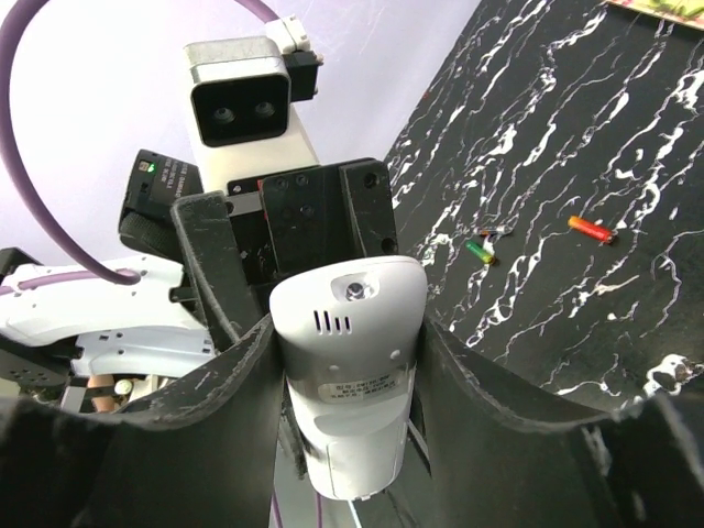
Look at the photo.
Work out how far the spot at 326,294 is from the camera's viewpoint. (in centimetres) 11.4 centimetres
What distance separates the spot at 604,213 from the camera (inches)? 15.3 inches
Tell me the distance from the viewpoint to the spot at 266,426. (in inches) 4.5 inches
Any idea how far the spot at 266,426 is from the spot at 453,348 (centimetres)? 5.4 centimetres
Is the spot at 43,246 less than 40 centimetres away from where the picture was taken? nope
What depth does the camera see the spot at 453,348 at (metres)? 0.109 metres
